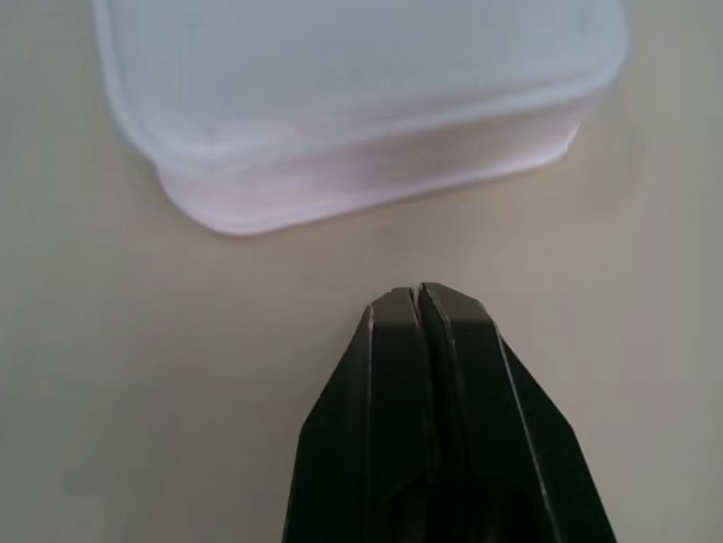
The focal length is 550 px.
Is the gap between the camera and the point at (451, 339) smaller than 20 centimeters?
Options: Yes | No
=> Yes
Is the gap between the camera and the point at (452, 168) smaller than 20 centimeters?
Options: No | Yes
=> Yes
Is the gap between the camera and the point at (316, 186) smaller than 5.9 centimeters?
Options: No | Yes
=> No
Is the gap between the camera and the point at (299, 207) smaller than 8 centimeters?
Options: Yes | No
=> No
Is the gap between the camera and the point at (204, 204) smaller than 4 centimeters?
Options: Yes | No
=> No
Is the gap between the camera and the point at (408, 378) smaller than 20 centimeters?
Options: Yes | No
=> Yes
